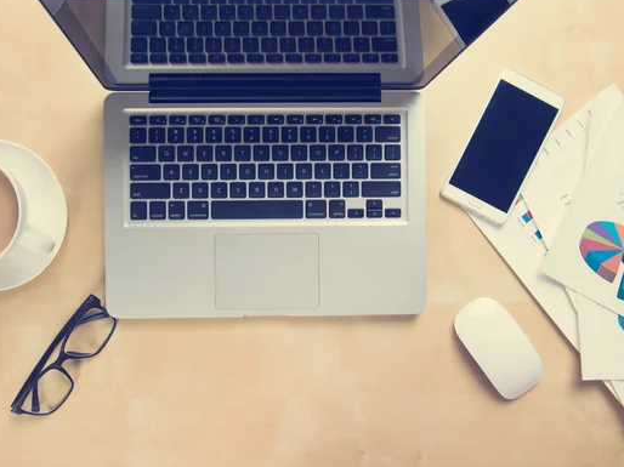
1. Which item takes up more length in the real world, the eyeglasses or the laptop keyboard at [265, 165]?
The laptop keyboard, by longest dimension.
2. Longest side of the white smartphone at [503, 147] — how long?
I'd put the white smartphone at [503, 147] at 5.7 inches.
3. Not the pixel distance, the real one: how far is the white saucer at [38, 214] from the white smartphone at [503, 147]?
Close to 18.5 inches.
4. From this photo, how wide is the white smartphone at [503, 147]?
Maybe 2.7 inches.
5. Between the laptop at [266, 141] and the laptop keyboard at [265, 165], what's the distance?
They're about 0.9 inches apart.
